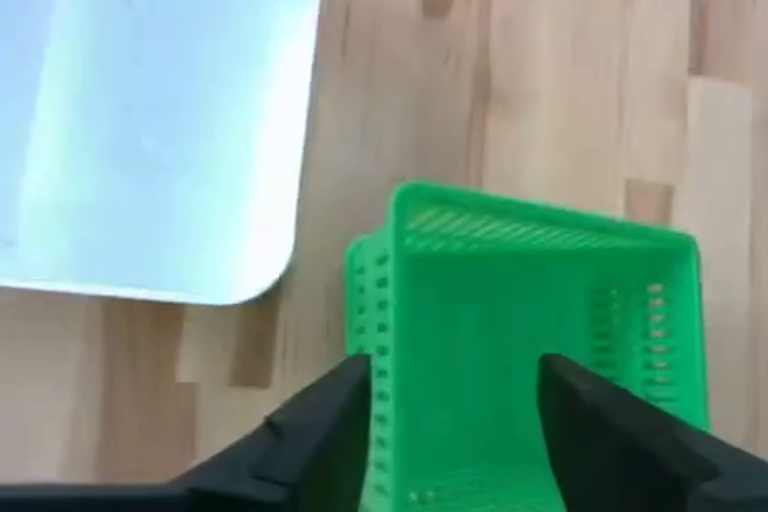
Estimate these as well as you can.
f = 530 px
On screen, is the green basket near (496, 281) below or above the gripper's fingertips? above
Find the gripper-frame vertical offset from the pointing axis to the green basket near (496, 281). 35 mm down
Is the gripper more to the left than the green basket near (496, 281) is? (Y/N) Y
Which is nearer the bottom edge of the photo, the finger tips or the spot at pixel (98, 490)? the spot at pixel (98, 490)
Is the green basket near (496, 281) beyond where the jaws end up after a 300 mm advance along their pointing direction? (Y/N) N
